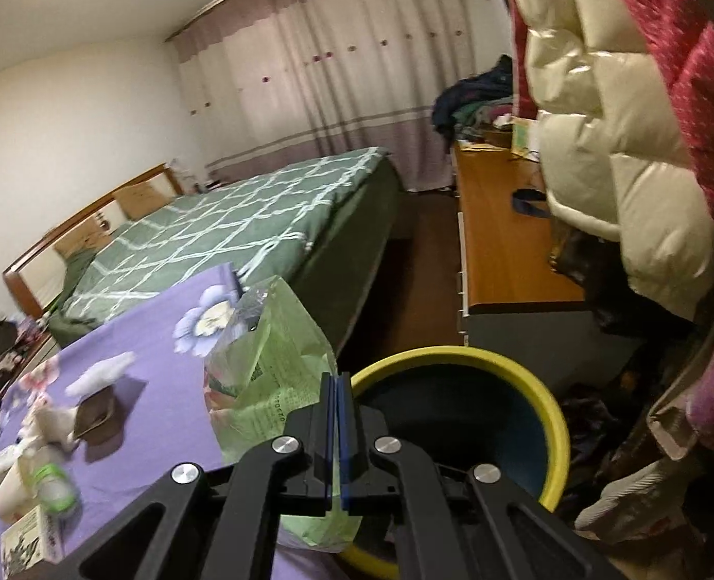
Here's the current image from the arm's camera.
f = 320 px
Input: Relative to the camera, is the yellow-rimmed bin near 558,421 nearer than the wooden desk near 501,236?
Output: yes
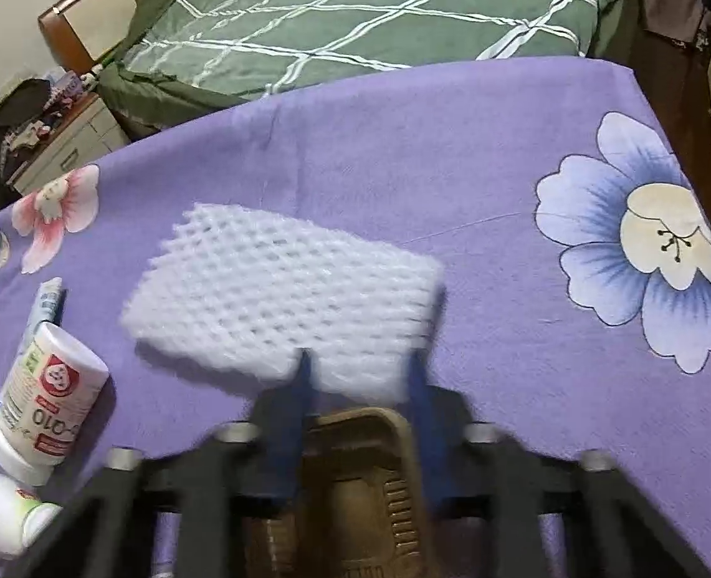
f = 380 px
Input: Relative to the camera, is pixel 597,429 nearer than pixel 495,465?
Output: no
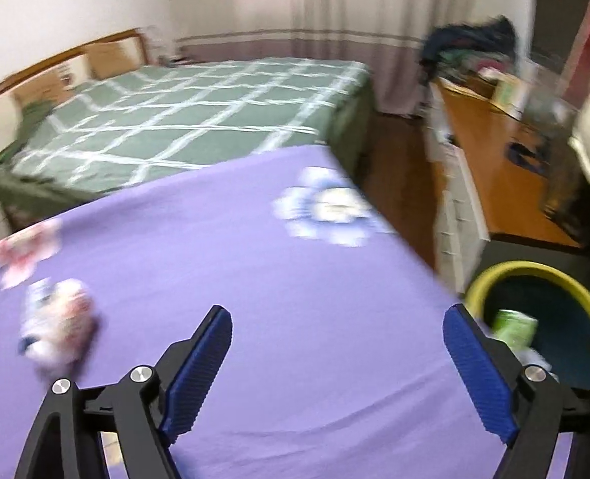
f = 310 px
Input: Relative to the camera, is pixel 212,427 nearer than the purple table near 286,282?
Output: yes
